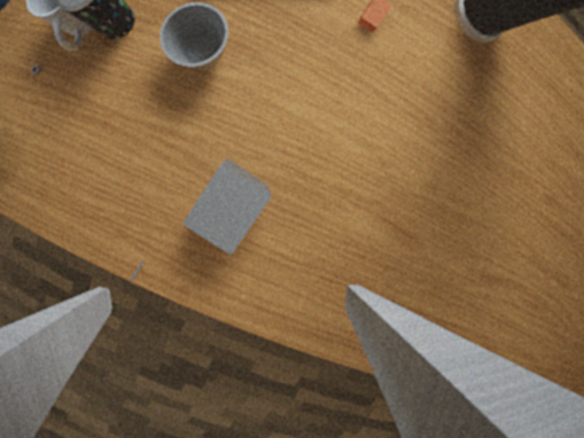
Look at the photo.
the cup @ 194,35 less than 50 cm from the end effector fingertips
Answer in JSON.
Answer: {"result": true}
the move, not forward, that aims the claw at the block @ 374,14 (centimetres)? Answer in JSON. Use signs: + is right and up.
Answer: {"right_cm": 16.8, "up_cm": 24.4}
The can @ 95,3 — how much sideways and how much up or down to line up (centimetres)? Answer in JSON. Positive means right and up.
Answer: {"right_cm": -15.6, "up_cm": 22.0}
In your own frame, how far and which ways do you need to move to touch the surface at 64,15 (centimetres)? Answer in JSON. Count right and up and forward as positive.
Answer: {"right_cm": -21.8, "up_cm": 23.3, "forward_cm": 26.5}
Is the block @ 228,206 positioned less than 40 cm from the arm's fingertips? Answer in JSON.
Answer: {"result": true}
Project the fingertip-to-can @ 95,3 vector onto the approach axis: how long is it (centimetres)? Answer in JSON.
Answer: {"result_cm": 22.5}
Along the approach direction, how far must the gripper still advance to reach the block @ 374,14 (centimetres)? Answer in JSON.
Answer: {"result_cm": 32.0}
